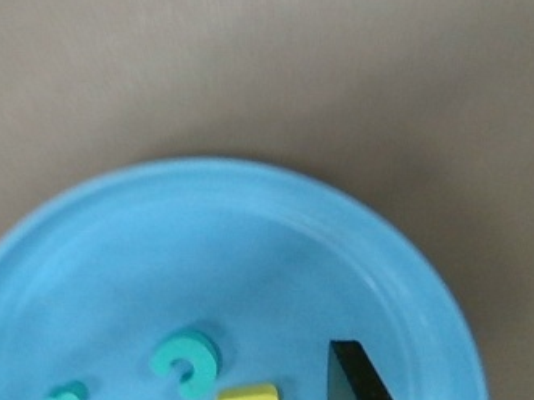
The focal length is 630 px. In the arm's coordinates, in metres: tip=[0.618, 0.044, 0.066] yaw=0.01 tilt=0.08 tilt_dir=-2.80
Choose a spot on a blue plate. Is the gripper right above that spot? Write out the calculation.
Blue plate: at (247, 254)
Spot straight below the gripper: (173, 260)
Error right in the image ≈ 0.028 m
Error up in the image ≈ 0.003 m
Image right, in the arm's axes = (cos(yaw), sin(yaw)) = (cos(0.01), sin(0.01)) = (1.000, 0.010)
Image up, in the arm's axes = (-sin(yaw), cos(yaw)) = (-0.010, 1.000)
Move = error right × image right + error up × image up = 0.028 × (1.000, 0.010) + 0.003 × (-0.010, 1.000) = (0.028, 0.003) m
Goal = tip + move = (0.618, 0.044) + (0.028, 0.003) = (0.646, 0.047) m
Length of the move = √(0.028² + 0.003²) = 0.028 m
Lined up (within 0.02 m)? 0.028 ≥ 0.02, so no
